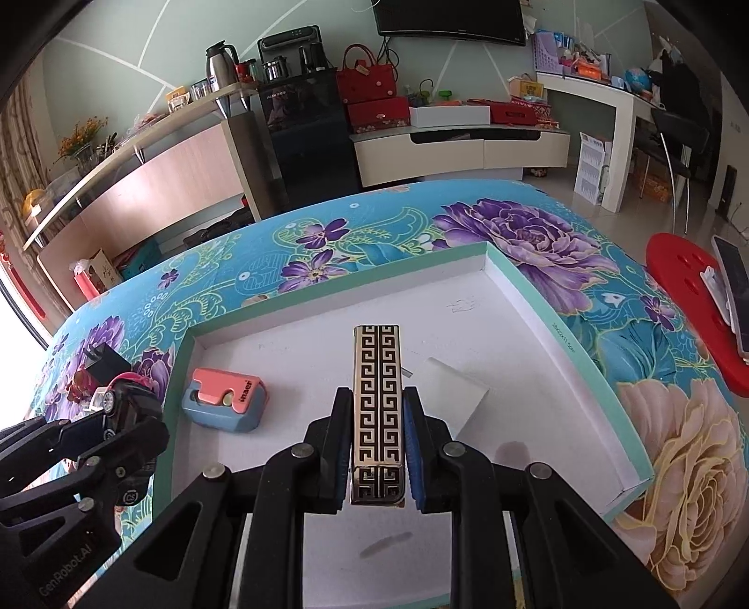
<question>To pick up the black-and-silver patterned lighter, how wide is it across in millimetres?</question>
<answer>18 millimeters</answer>
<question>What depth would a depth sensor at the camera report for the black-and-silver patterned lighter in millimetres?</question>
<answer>96 millimeters</answer>
